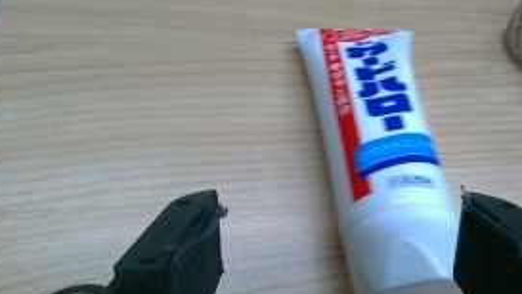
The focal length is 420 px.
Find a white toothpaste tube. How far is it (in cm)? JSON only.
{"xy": [396, 216], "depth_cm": 12.6}
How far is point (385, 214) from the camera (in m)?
0.128
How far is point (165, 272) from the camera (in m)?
0.068
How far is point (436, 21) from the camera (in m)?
0.257
